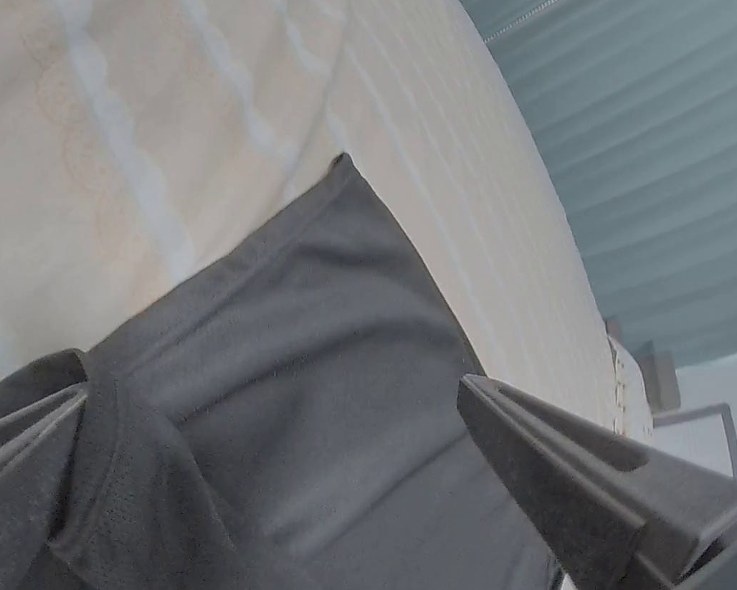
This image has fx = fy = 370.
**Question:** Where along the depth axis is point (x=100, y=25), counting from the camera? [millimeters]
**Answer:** 105 millimetres

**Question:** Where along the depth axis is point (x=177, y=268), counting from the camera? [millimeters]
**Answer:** 131 millimetres

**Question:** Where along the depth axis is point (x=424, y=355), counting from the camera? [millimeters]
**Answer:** 244 millimetres

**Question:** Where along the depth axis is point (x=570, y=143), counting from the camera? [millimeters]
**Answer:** 1342 millimetres

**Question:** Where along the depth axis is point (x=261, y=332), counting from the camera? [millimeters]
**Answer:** 149 millimetres

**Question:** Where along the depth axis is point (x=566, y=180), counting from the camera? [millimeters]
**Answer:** 1425 millimetres

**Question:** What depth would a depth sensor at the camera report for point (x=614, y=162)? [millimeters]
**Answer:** 1313 millimetres

